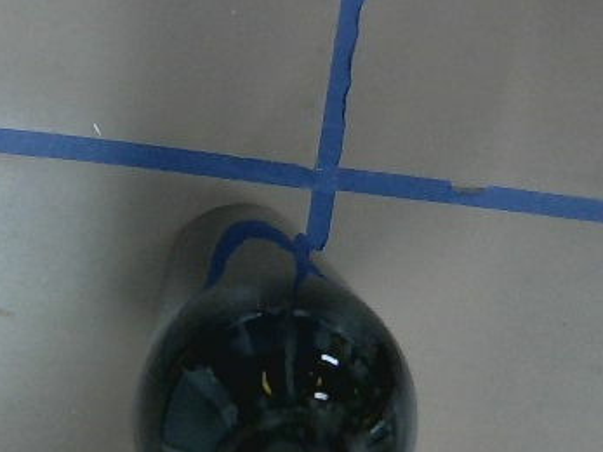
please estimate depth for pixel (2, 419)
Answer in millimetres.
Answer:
345
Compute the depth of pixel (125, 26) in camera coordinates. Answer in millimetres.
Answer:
324
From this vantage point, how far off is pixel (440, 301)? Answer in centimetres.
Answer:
36.2
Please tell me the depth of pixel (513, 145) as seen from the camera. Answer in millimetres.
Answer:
354
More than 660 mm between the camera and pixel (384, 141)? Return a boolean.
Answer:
false
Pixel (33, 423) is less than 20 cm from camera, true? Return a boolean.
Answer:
false
